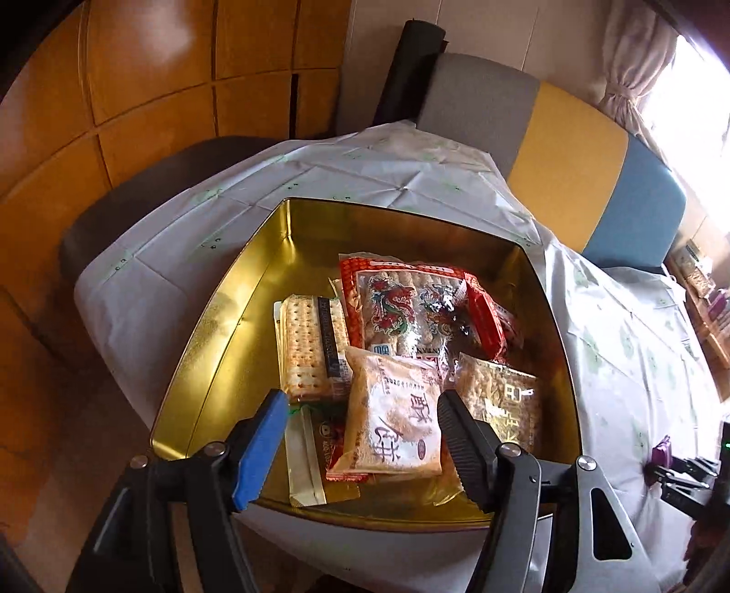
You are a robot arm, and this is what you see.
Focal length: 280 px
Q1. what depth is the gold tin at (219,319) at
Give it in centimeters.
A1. 19.7cm

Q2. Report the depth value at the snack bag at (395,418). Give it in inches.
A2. 6.1in

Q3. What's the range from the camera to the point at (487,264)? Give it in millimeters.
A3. 302mm

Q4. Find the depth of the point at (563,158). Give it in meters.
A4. 0.641m

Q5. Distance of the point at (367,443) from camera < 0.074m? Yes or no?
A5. No

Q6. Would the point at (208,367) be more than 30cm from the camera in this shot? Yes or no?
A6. No

